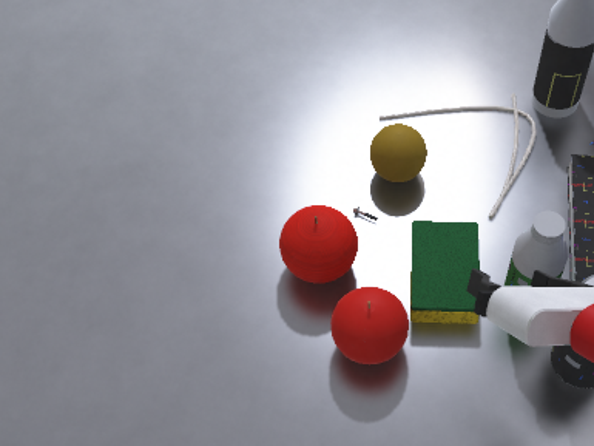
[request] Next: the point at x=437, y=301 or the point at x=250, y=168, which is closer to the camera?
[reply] point at x=437, y=301
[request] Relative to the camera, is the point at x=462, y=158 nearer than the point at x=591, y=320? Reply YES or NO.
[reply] NO.
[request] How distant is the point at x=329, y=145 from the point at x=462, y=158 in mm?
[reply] 161
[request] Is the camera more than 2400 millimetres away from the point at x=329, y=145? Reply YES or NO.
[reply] NO.
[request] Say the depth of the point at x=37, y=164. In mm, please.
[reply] 1000
